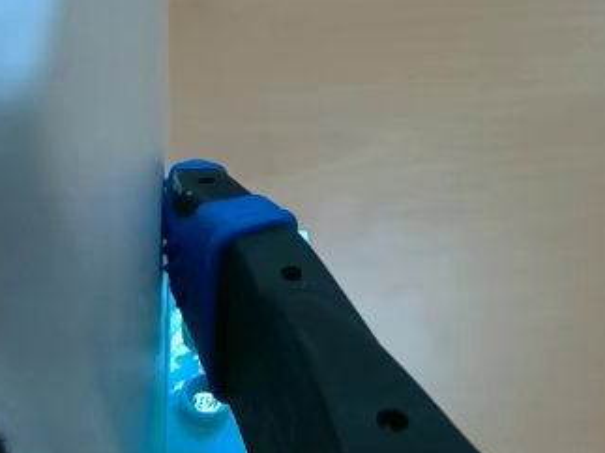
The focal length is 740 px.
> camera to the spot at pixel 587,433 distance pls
The spot at pixel 587,433 sits about 23.8 cm away.
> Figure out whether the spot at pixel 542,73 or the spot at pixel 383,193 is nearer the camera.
The spot at pixel 383,193, it seems.
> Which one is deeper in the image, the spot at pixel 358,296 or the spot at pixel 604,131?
My answer is the spot at pixel 604,131.
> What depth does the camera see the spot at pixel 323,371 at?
The depth is 7.6 cm.
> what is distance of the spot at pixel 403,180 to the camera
It's roughly 29.3 cm from the lens.
